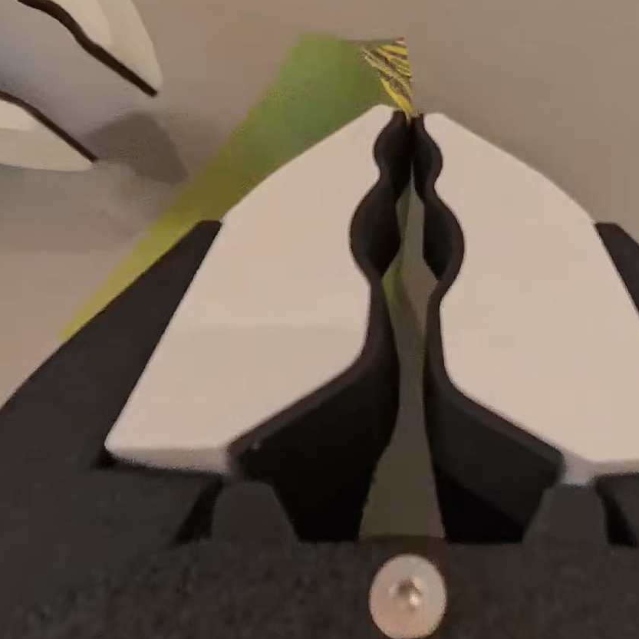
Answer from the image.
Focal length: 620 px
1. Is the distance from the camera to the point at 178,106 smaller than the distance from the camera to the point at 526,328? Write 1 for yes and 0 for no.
0
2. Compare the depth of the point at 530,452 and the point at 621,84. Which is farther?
The point at 621,84
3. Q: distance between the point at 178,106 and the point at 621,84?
18.5 cm
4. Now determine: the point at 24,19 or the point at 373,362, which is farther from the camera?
The point at 24,19
